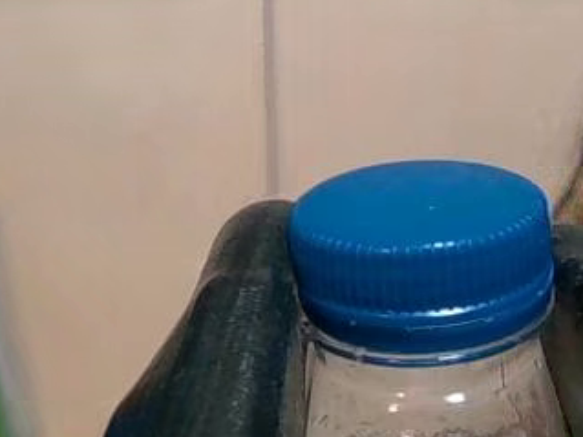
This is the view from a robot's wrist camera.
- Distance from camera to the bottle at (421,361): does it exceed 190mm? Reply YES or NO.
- NO
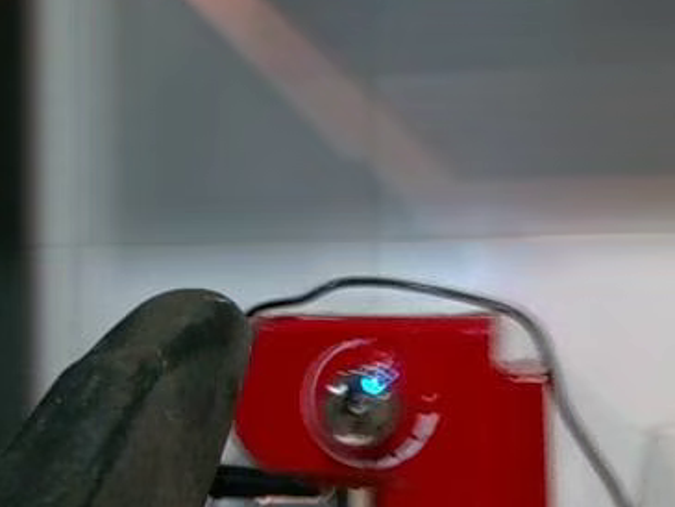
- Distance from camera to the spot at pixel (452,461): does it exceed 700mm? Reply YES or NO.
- NO
